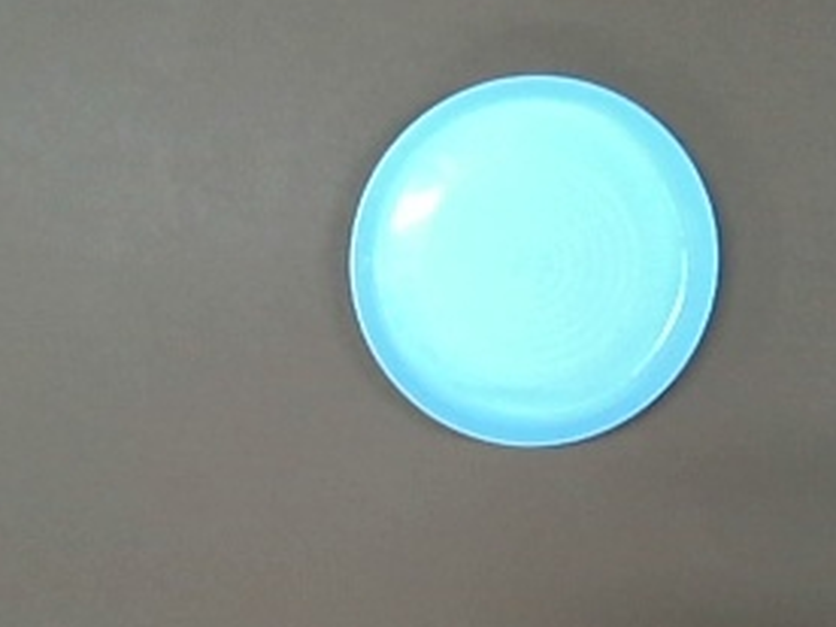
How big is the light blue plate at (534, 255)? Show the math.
Actual size ≈ 18.6 cm
Opposite edges: (534, 77), (534, 446)
Apparent size = 446 - 77 = 369 px
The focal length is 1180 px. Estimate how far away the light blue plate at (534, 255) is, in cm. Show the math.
Distance from the camera = focal length × actual size / apparent size = 1180 × 18.6 / 369 = 59.5 cm
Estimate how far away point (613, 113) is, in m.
0.582
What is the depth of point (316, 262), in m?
0.621
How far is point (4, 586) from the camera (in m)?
0.665
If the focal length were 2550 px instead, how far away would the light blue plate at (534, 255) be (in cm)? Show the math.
Distance from the camera = focal length × actual size / apparent size = 2550 × 18.6 / 369 = 128.5 cm
